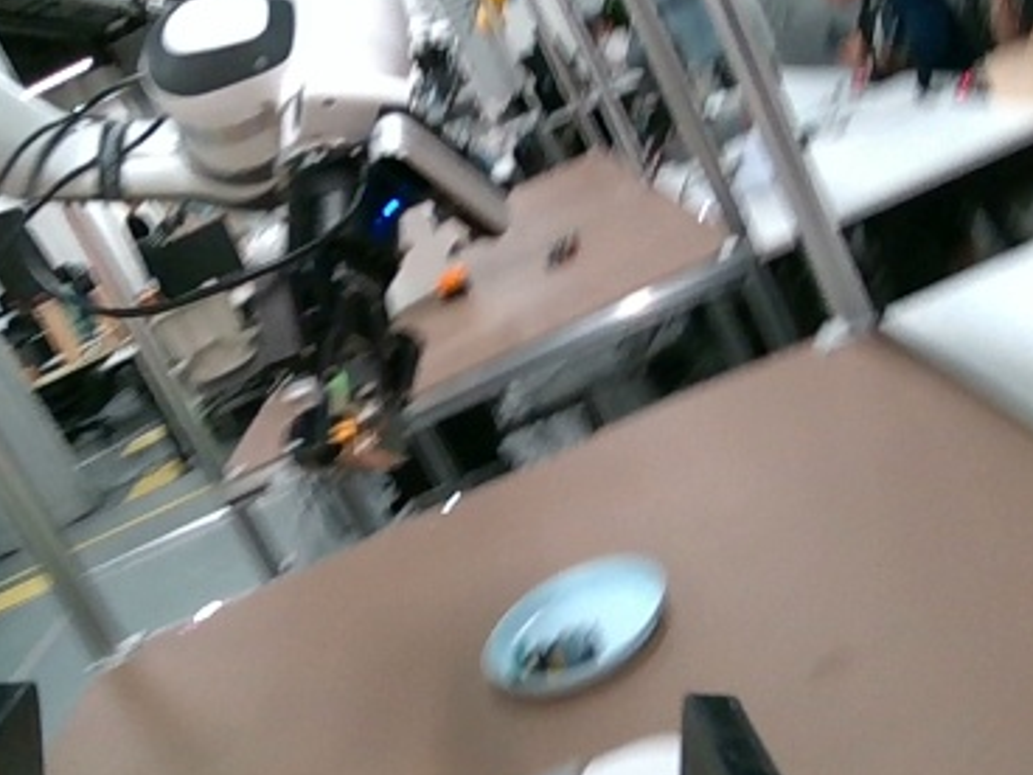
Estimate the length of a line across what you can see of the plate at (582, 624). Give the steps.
Real size ≈ 18.9 cm
Edge pixels: (487, 673), (663, 585)
Apparent size = √((663 − 487)² + (673 − 585)²) = 197 px
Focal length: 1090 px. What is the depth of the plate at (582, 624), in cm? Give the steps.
Distance from the camera = focal length × real size / apparent size = 1090 × 18.9 / 197 = 104.6 cm
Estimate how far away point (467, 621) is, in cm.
118.4
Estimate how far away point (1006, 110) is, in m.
2.261
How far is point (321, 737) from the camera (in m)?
1.093
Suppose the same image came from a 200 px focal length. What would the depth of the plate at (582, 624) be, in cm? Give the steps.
Distance from the camera = focal length × real size / apparent size = 200 × 18.9 / 197 = 19.2 cm
